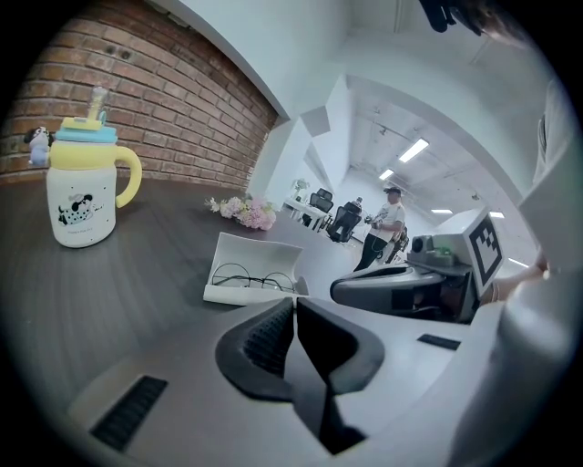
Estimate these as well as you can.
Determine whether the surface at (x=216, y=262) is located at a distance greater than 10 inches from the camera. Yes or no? no
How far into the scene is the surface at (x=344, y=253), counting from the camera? 24.4 inches
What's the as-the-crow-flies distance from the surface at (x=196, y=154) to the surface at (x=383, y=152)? 177.3 inches
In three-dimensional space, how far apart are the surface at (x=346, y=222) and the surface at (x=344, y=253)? 88.4 inches
